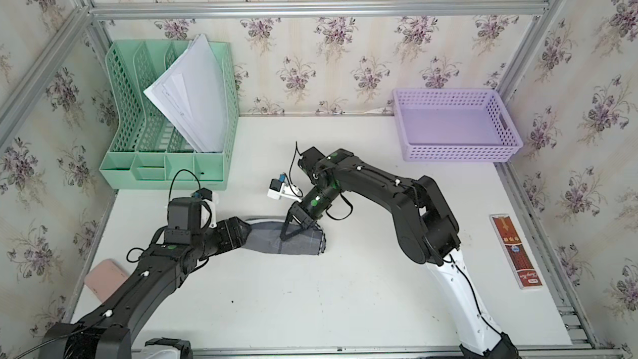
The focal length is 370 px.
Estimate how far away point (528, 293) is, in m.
0.869
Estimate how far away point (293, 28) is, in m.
1.047
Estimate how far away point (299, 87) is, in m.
1.199
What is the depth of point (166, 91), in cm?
92.2
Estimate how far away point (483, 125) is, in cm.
122.2
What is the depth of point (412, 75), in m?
1.170
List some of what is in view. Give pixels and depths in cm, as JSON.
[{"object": "purple plastic basket", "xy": [434, 124], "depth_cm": 123.5}, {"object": "white paper sheets", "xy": [189, 91], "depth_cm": 97.0}, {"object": "green mesh file organizer", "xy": [153, 150], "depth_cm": 112.6}]
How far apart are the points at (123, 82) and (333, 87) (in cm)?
63.7
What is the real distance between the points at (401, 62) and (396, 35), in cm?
10.1
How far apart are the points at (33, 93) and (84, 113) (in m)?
0.241
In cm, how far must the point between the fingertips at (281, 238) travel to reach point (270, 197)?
10.4
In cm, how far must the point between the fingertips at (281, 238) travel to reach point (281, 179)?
14.4
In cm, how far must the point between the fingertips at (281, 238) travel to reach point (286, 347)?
23.7
